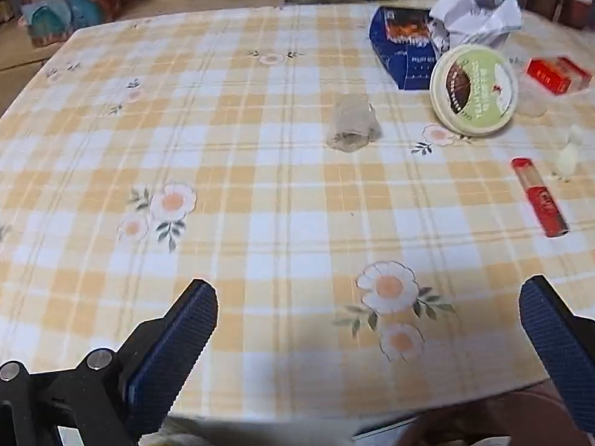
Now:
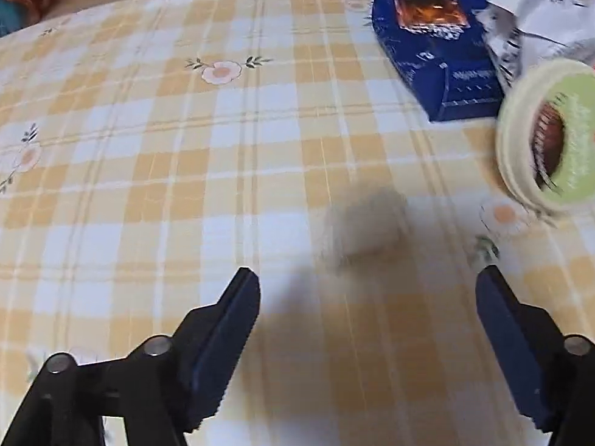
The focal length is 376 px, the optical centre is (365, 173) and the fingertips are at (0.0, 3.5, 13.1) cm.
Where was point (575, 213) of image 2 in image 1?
[489, 139]
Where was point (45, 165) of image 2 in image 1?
[150, 99]
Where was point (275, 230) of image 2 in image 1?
[302, 130]
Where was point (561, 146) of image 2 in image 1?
[468, 90]
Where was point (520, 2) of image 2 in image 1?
[446, 14]
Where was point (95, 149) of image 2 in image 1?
[188, 92]
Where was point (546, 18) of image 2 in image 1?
[465, 23]
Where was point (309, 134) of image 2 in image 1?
[325, 91]
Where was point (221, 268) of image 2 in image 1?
[270, 145]
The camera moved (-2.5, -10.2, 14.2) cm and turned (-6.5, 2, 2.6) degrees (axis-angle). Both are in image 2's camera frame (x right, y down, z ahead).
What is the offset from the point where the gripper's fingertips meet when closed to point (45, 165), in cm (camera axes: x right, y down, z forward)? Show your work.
In image 1: (150, 99)
Lens distortion: too large to triangulate
Depth ≈ 19.0 cm
Right of the camera ≈ -22.3 cm
Down from the camera ≈ -0.5 cm
Offset = (right, down, depth) - fingertips = (-22.3, -0.5, 19.0) - (0.0, 3.5, 13.1) = (-22.3, -4.0, 5.9) cm
Would the fingertips close on that exact spot? no
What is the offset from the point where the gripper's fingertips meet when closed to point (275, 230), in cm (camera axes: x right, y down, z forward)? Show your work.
In image 1: (302, 130)
Lens distortion: small
Corrected for the turn = (302, 130) rotated by (6.5, -2, -2.6) degrees = (284, 89)
Disparity in y = 89 - 230 = -141 px
Pixels from centre = 89 - 173 = -84 px
Depth = (focal length * move down - pixels from centre * move ahead) / disparity = (376 * (-10.2) - (-84) * 14.2) / (-141) = (-3835.2 - (-1192.8)) / (-141) = -2642.4 / (-141) = 18.7 cm
Right of the camera ≈ -4.7 cm
Down from the camera ≈ 3.0 cm
Offset = (right, down, depth) - fingertips = (-4.7, 3.0, 18.7) - (0.0, 3.5, 13.1) = (-4.7, -0.5, 5.6) cm
Would the fingertips close on that exact spot? no
